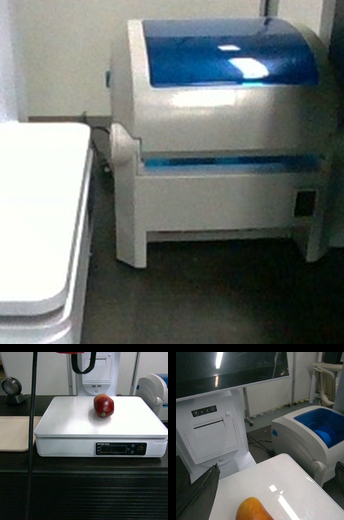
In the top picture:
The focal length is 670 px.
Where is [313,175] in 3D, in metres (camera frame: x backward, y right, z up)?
(-0.510, 0.104, -0.004)

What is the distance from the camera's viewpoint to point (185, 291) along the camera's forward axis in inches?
20.02

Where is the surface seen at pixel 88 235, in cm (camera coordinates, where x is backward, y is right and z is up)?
(-49.2, -6.2, -4.7)

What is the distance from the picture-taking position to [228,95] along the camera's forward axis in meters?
0.49

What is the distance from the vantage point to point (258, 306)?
493mm

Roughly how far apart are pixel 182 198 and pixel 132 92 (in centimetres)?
8.7

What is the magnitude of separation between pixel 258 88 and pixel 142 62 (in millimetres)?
87

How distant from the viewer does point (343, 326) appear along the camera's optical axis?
0.47 meters

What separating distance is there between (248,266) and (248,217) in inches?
1.80

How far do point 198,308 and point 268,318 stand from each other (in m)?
0.05

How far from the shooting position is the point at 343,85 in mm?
507

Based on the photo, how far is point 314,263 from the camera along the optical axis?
21.60 inches

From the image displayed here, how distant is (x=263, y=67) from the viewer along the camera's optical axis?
509mm

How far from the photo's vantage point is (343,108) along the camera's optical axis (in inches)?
19.89

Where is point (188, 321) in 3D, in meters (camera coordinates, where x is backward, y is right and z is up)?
(-0.474, 0.012, -0.107)

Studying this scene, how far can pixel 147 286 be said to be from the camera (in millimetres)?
515
